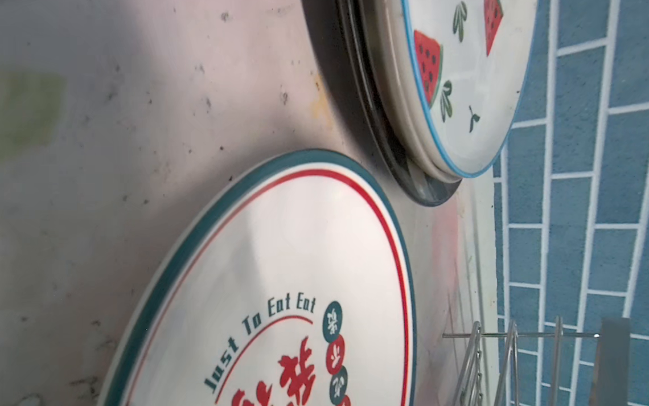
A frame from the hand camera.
Find the depth of pixel <130, 90>. [inches] Return JSON.
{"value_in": 3.9}
Guess how far pixel <491, 115> is from the lens. [inches] Return JSON.
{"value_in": 11.6}
Distance of pixel <427, 67> from the lens? [inches] Return JSON.
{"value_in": 8.6}
Which is at less depth: pixel <402, 98> or pixel <135, 183>? Return JSON.
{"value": "pixel <135, 183>"}
Which is further into the scene, pixel <633, 367> or pixel <634, 57>? Return JSON.
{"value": "pixel <633, 367>"}
